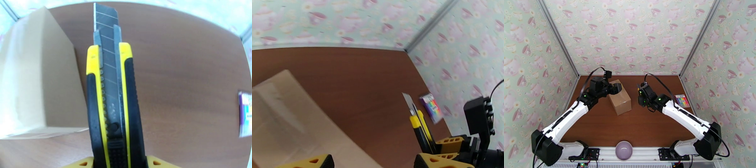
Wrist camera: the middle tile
Please find the distance between the carton near [292, 122] and the gripper's fingertips. Measure in millimeters. Leave out the unit.
=> 148
